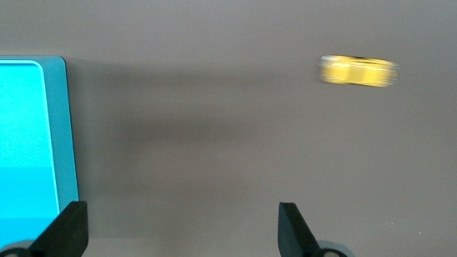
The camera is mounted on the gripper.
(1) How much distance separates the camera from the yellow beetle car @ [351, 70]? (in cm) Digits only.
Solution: 53.5
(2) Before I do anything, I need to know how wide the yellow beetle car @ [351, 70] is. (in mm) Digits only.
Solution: 43
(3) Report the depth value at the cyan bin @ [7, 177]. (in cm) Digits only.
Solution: 57.1
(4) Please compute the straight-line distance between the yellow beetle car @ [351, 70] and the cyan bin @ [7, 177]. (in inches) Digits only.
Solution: 24.7
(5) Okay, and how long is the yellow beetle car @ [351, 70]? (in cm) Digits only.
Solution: 13.4
